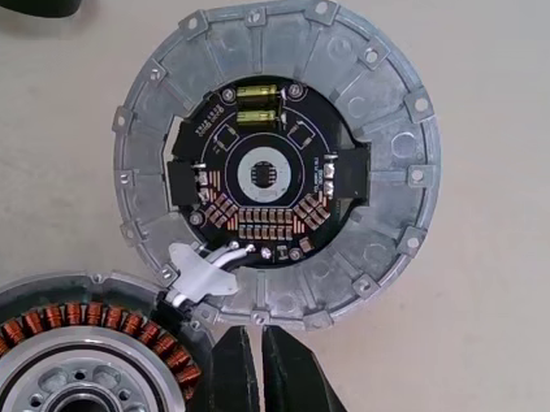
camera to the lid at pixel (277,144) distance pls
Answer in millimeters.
around 135 millimeters

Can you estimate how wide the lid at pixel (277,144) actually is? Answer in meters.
around 0.085 meters

